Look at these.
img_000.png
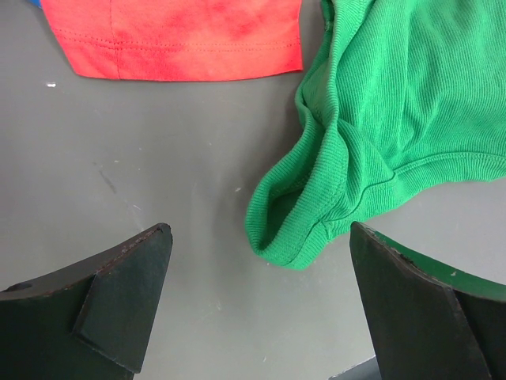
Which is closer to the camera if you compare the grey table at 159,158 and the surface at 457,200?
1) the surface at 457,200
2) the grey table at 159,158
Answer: 2
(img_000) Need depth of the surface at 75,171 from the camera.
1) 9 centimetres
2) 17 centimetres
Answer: 2
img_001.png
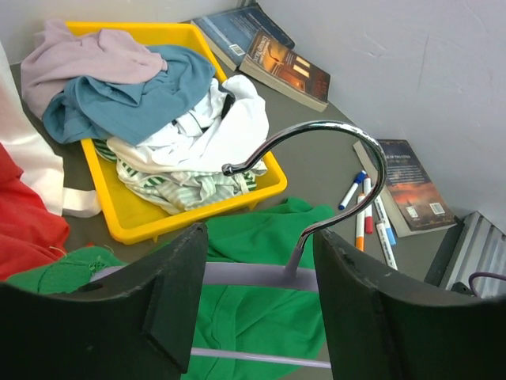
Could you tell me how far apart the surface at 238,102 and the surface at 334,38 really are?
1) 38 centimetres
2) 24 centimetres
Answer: 1
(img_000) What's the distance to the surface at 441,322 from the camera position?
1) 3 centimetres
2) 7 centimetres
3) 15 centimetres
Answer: 2
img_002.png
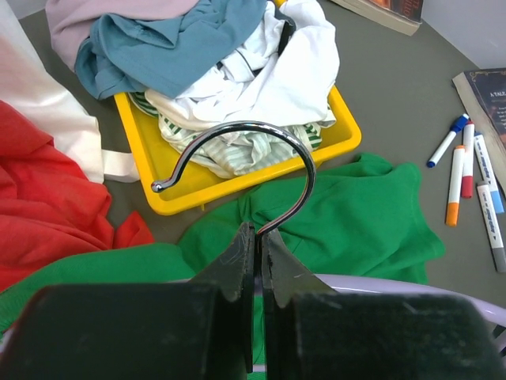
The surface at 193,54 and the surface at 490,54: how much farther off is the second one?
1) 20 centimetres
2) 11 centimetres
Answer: 1
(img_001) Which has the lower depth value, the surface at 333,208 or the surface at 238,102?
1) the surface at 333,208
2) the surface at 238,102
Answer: 2
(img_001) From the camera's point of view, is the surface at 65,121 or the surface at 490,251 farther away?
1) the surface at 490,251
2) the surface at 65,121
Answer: 1
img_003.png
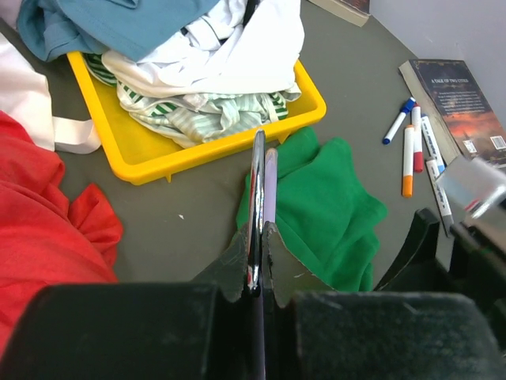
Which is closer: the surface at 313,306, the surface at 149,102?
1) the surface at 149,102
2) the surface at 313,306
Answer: 2
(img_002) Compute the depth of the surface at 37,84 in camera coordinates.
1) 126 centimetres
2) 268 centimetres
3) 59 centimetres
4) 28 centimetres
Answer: 4
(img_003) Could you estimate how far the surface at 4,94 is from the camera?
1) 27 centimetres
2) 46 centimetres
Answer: 1
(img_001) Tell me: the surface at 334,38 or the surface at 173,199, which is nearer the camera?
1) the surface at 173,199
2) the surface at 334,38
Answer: 1
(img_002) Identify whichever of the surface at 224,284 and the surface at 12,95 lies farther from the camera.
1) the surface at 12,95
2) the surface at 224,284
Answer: 1
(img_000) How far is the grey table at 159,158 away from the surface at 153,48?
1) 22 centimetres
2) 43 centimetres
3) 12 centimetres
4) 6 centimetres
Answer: 4
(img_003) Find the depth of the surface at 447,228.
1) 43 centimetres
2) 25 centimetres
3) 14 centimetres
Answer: 1
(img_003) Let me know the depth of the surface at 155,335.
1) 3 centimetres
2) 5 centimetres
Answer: 1
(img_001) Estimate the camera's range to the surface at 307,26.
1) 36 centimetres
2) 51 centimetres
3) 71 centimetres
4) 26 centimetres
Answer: 3
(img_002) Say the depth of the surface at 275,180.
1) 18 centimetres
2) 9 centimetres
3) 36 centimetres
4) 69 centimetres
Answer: 3
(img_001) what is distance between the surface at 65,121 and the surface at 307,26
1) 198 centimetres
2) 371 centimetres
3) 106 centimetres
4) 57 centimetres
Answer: 4
